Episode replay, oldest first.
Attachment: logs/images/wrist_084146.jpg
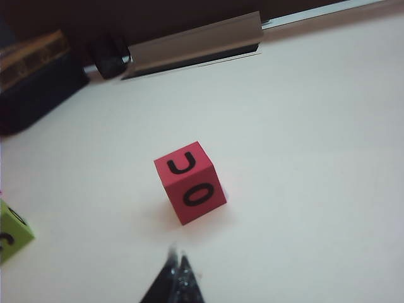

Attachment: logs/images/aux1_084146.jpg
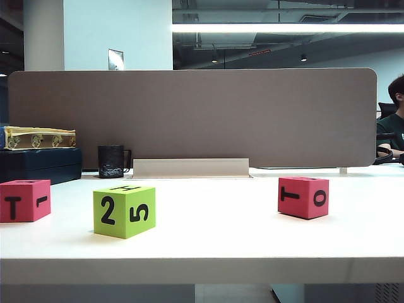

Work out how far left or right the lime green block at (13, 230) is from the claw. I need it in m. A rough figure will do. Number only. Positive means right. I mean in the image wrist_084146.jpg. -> -0.22
